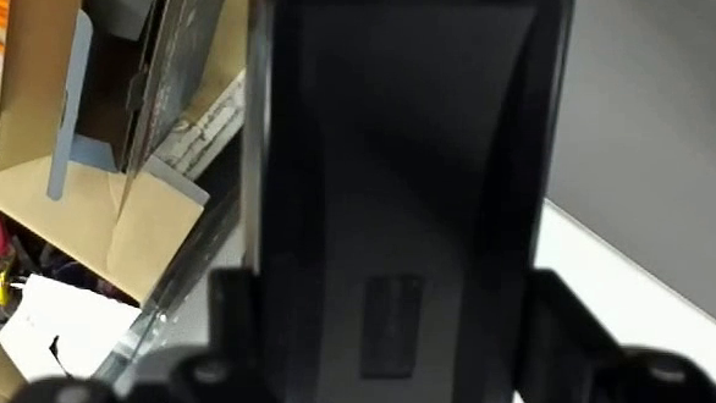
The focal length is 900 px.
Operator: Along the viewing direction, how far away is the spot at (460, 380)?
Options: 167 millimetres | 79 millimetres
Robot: 167 millimetres
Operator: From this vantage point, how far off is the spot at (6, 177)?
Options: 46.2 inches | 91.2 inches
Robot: 46.2 inches
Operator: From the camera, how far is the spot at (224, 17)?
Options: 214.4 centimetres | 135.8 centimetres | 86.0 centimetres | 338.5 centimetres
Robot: 135.8 centimetres
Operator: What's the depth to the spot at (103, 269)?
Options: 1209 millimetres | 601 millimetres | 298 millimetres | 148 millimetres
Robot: 1209 millimetres
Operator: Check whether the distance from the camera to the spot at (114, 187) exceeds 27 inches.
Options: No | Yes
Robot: Yes
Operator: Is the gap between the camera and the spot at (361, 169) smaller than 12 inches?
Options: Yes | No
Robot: Yes
